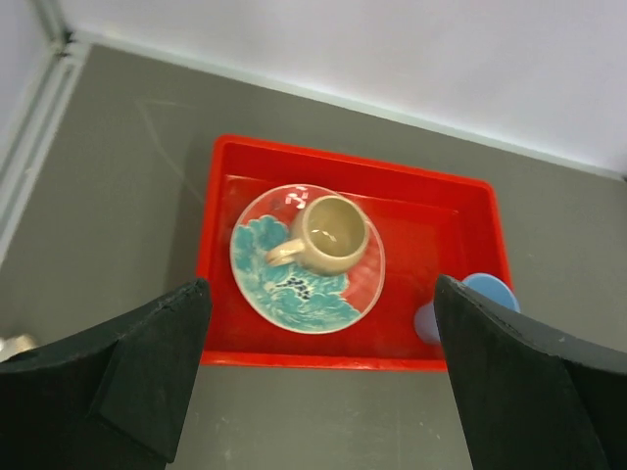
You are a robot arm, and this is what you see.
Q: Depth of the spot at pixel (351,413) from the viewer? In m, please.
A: 0.497 meters.
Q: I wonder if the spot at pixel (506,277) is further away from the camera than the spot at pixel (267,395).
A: Yes.
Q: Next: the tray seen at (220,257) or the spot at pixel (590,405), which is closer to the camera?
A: The spot at pixel (590,405).
